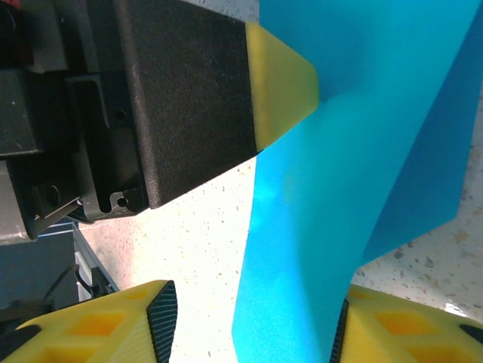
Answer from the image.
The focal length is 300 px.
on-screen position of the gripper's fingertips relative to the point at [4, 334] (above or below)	Above
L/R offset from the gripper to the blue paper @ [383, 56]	4.6 cm to the right
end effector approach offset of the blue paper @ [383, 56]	4.1 cm
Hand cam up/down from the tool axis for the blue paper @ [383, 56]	Up
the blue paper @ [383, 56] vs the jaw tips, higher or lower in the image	Higher
